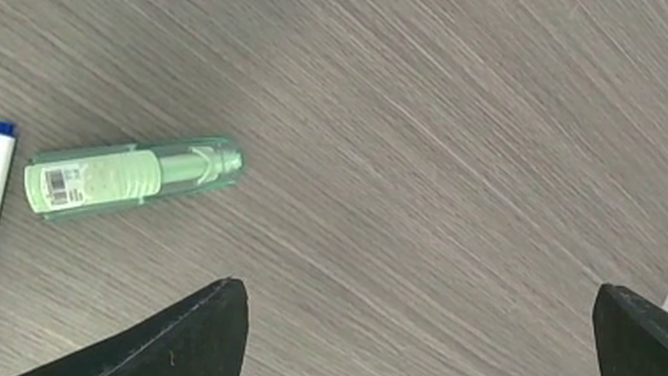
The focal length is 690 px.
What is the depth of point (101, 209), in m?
0.28
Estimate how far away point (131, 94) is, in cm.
28.9
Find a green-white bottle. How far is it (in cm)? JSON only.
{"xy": [80, 182], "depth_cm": 26.8}
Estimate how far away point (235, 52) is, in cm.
31.0
